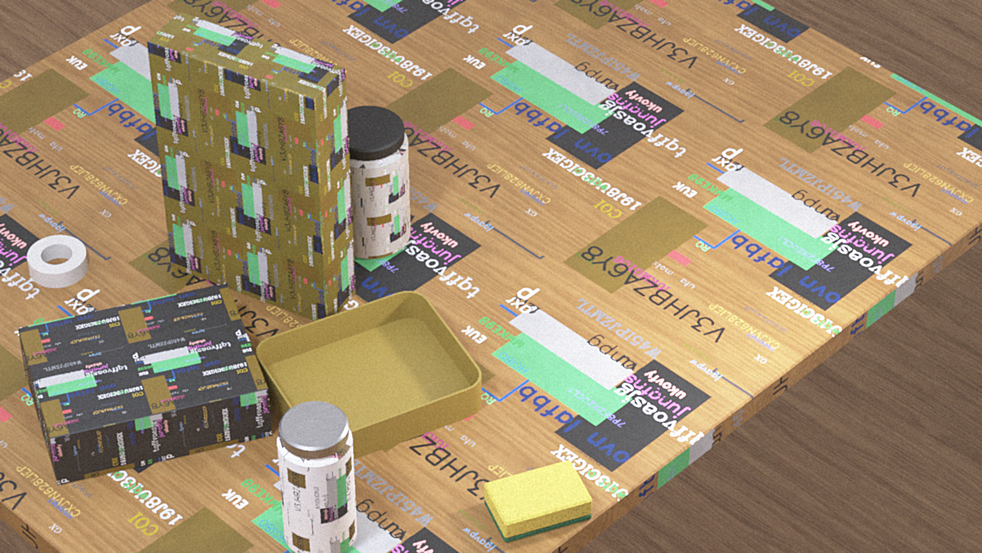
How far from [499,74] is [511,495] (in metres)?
0.66

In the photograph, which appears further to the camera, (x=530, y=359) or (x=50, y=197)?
(x=50, y=197)

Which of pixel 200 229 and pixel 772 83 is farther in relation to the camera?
pixel 772 83

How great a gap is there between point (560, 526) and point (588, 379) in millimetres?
198

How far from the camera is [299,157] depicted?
250.1 cm

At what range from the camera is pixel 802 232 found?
2.74 m

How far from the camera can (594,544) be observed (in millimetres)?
3690

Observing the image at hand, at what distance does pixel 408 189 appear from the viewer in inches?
105.59

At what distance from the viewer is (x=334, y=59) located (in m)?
2.96

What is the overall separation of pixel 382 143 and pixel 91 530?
0.48 meters

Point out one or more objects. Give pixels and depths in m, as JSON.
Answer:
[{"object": "jar", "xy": [317, 478], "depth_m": 2.326}, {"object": "tray", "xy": [376, 370], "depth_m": 2.582}]

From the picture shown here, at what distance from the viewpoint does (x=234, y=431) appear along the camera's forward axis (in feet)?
8.20

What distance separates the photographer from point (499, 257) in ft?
8.89

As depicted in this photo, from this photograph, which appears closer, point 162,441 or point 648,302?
point 162,441

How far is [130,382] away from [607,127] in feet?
2.16

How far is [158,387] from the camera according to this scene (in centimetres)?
247.8

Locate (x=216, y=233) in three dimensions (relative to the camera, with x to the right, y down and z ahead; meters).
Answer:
(-0.272, -0.042, 2.631)

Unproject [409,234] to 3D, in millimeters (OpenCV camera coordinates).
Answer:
(-84, -43, 2720)
